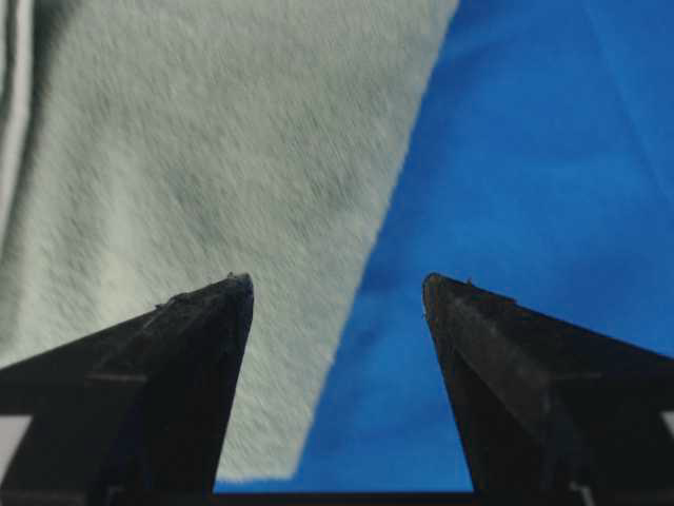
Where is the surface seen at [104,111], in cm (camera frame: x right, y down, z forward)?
(-8.2, -5.5, 24.6)

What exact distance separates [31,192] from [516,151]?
7.81 inches

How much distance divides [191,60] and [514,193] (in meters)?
0.15

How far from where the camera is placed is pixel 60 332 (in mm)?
249

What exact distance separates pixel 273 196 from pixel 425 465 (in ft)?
0.45

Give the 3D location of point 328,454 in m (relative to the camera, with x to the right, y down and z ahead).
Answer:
(-0.002, 0.083, 0.295)

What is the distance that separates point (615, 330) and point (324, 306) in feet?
0.45

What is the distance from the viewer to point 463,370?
0.440ft

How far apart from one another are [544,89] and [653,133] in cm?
5.3

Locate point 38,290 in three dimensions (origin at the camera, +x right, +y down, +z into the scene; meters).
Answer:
(-0.106, 0.010, 0.246)

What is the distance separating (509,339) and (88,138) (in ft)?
0.63

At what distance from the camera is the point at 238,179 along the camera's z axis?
0.25m

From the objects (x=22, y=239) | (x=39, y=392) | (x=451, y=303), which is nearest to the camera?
(x=39, y=392)

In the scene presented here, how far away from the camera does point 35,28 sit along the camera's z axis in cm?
24.5

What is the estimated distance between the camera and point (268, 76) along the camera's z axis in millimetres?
249

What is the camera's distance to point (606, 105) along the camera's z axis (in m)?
0.30

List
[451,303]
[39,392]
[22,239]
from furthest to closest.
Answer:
[22,239] > [451,303] > [39,392]

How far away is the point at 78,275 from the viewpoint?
24.8 cm

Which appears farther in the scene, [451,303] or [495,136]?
[495,136]

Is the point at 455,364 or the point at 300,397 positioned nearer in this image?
the point at 455,364

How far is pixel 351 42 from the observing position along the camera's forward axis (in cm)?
25.1

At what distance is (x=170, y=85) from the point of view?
0.25 metres
